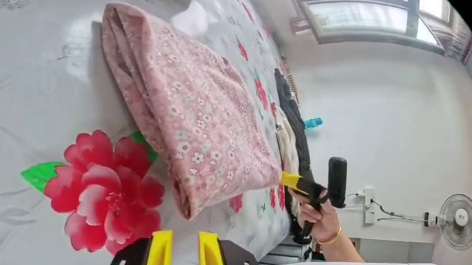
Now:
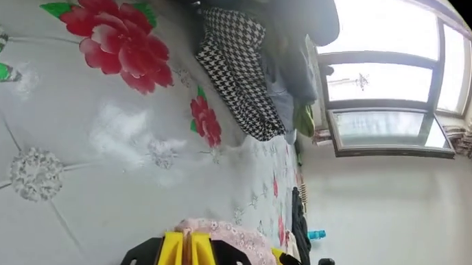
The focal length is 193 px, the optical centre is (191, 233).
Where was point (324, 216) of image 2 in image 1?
[317, 104]
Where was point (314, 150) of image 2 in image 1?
[295, 41]
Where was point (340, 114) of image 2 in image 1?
[315, 5]
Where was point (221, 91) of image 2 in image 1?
out of view
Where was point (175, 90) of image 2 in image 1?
out of view
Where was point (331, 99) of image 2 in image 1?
out of view
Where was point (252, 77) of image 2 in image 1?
out of view
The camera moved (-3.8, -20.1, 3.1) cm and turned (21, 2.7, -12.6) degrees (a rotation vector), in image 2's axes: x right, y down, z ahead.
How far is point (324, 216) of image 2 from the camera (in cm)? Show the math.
Match in image 1: (317, 104)
Lens distortion: too large to triangulate
Depth by eye ≈ 167.8 cm
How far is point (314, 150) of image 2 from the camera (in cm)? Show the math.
Match in image 1: (295, 41)
Lens distortion: too large to triangulate
Depth by eye ≈ 181.1 cm
